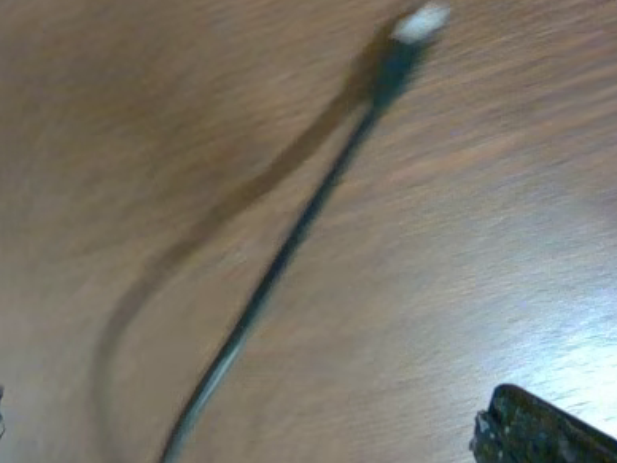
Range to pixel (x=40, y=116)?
151 mm
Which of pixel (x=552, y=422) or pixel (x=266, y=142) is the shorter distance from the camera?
pixel (x=552, y=422)
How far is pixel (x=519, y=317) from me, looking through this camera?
174 mm
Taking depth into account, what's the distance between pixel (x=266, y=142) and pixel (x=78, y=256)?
71 mm
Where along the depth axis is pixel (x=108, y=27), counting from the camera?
148 mm
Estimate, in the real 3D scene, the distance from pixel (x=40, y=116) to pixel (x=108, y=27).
35 mm
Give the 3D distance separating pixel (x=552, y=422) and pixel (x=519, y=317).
96 mm
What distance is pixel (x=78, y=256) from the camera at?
161 mm
